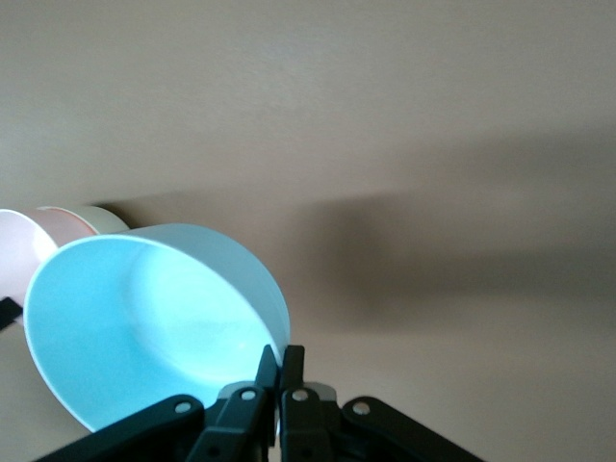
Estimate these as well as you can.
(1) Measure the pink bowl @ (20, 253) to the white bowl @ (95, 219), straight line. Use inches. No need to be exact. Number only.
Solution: 4
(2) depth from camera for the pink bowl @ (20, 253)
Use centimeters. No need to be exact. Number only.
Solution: 37
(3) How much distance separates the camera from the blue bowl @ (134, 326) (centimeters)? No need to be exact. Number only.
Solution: 20
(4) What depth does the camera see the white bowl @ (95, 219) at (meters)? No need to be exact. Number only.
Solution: 0.35
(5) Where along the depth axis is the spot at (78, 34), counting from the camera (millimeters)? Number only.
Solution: 322
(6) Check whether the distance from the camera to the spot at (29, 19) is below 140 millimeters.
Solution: no
